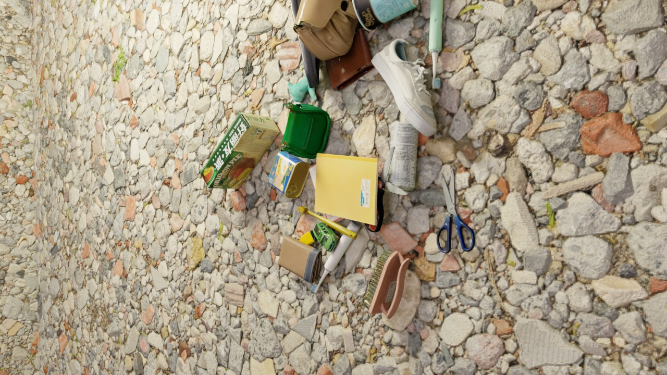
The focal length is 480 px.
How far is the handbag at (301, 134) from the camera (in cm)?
117.3
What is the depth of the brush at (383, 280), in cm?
103.5
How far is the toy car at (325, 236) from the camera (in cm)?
116.0
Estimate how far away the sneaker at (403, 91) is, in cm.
100.1
